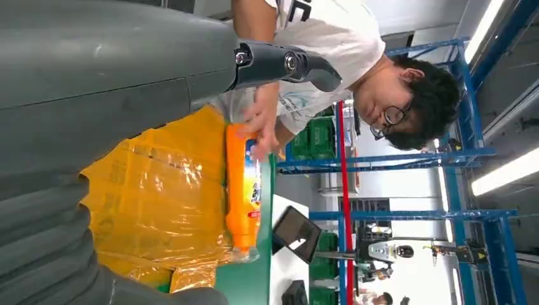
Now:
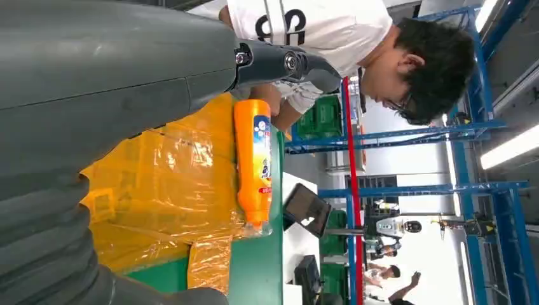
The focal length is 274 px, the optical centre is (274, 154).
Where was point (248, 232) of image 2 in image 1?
[234, 257]
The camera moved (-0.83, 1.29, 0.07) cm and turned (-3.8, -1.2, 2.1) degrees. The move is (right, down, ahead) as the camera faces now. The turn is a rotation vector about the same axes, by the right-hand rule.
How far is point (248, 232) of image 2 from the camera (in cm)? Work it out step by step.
Match in image 1: (234, 257)
Lens distortion: small
Corrected for the turn = (234, 257) rotated by (3.8, 1.2, -2.1) degrees = (244, 238)
Disparity in y = 238 - 232 = 6 px, too small to triangulate
Depth ~ 60.4 cm
